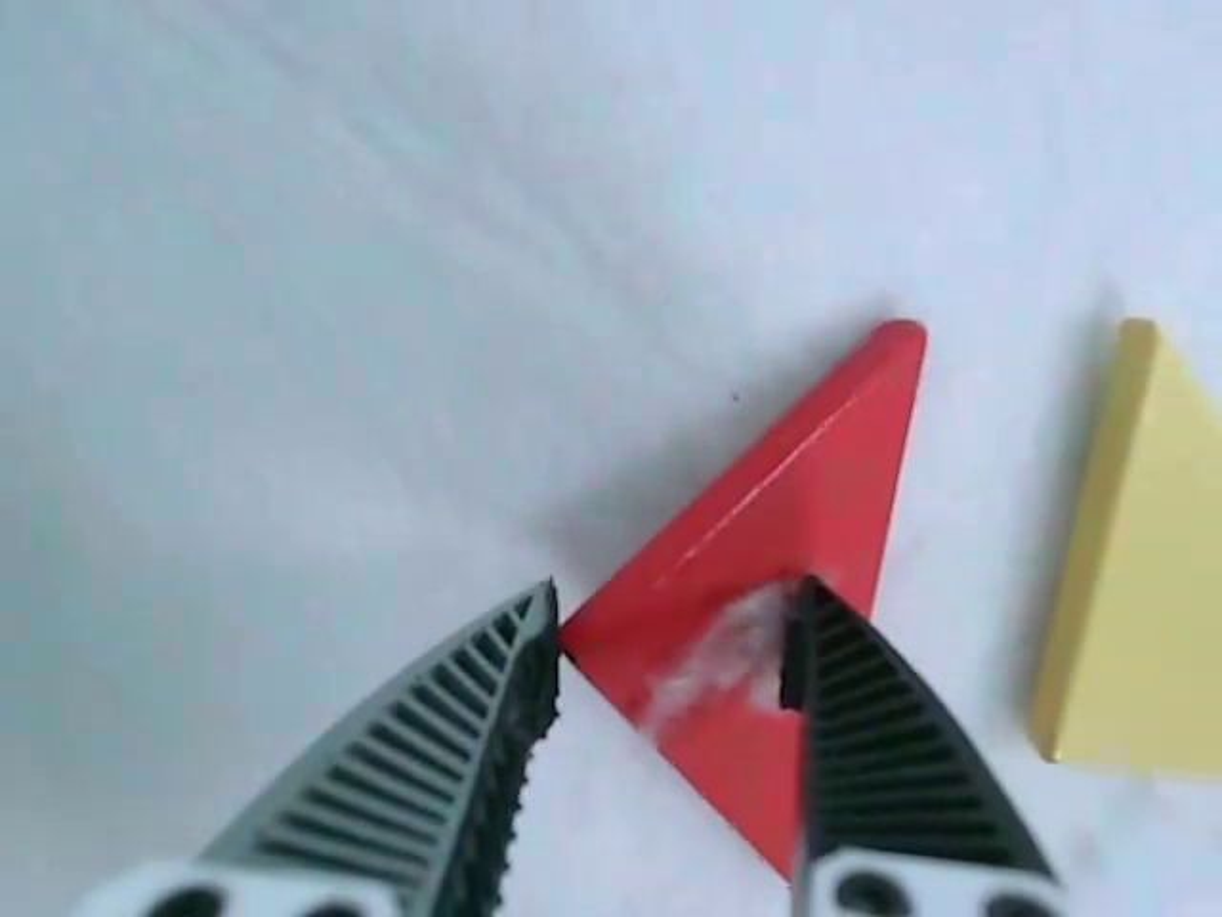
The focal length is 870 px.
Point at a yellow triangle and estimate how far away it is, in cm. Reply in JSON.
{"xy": [1148, 574], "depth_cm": 11.5}
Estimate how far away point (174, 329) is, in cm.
11.1
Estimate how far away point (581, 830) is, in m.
0.136
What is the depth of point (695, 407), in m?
0.115
